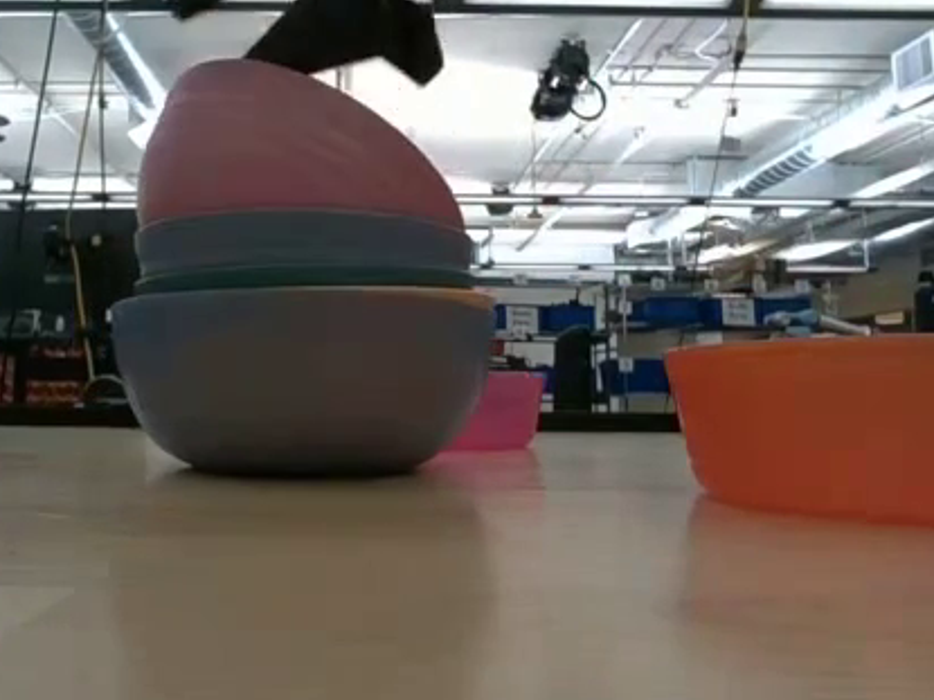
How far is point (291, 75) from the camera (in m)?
0.328
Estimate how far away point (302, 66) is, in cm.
32.5
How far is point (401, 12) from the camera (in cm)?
36.0
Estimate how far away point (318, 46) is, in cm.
32.3
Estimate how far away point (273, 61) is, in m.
0.322
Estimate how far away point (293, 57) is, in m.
0.322
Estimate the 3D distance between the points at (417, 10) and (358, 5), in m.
0.036
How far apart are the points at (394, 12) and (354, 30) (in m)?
0.047
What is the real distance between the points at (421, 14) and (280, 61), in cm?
7.6
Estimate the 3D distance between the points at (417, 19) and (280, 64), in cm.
7.6
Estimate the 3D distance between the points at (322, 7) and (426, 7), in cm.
5.2
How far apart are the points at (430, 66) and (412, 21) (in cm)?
2.3
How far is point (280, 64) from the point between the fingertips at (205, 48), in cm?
3.4
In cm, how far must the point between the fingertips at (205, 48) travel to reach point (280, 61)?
3.4
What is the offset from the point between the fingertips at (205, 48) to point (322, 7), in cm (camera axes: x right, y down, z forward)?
4.7, -2.8, 2.8
